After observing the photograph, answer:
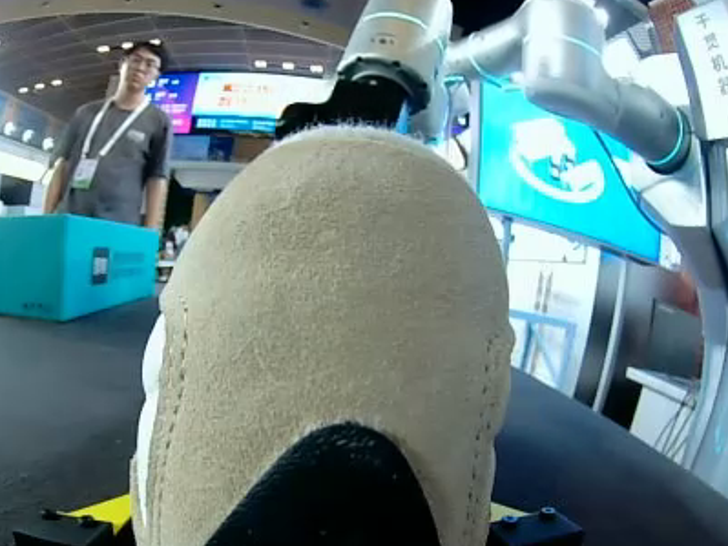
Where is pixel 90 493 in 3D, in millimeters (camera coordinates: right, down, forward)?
(-111, 87, 109)

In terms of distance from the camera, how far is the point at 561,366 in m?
2.35

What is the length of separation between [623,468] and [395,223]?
0.29 meters

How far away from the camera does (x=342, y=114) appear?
0.31 meters

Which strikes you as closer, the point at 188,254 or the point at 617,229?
the point at 188,254

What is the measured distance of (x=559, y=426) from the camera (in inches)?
11.98

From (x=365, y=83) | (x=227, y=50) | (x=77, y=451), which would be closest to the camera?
(x=77, y=451)

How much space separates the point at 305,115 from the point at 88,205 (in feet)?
4.19

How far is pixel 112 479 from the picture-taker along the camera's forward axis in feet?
0.41

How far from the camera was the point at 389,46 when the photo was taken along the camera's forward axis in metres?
0.32

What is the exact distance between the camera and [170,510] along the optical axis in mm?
47

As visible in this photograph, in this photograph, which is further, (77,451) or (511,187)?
(511,187)

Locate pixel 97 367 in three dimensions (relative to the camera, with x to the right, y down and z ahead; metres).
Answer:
(-0.218, 0.071, 0.256)

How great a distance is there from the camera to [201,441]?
0.05 m

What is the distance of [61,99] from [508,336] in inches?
323.53

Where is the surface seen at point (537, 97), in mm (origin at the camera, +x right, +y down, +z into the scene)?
(238, -244, 448)

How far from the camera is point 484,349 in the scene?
65 millimetres

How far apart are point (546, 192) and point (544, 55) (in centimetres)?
126.0

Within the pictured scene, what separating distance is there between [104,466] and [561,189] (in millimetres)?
1804

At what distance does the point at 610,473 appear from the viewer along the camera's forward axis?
0.21m

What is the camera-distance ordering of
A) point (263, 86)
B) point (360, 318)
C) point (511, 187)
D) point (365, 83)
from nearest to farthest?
point (360, 318) → point (365, 83) → point (511, 187) → point (263, 86)

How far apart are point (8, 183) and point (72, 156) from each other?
228.34 inches

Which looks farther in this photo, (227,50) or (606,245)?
(227,50)
